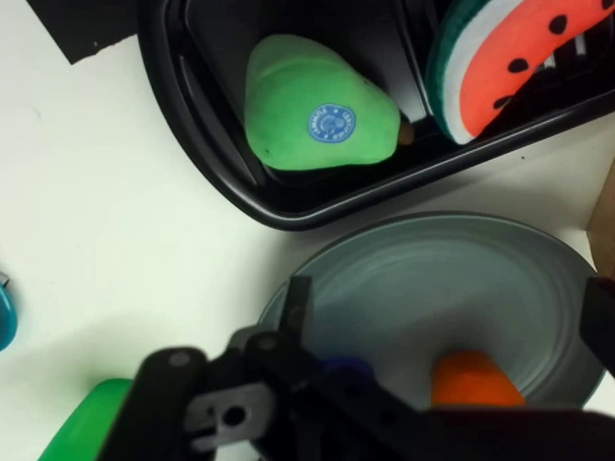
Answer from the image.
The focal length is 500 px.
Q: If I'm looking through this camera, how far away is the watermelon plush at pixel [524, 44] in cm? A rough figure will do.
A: ~21 centimeters.
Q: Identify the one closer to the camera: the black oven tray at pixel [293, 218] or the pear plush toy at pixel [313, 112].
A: The pear plush toy.
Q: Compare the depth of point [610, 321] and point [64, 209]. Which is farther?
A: Point [64, 209].
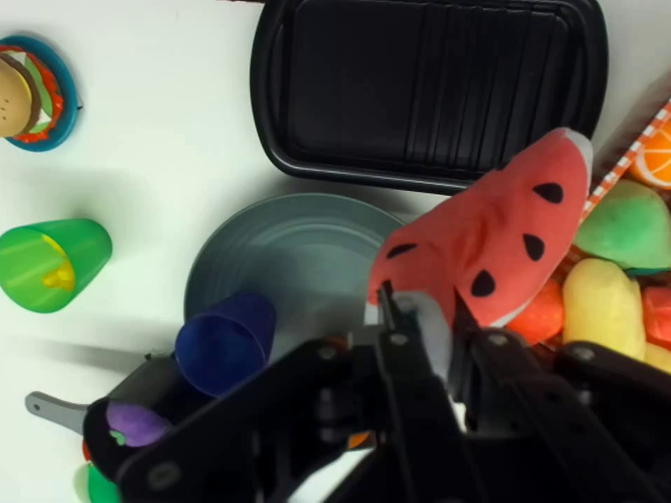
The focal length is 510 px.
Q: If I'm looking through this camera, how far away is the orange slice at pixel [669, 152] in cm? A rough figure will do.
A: ~35 centimeters.
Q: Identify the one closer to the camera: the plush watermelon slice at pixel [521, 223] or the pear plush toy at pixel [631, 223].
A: The plush watermelon slice.
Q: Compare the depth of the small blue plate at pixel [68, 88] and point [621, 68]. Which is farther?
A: The small blue plate at pixel [68, 88].
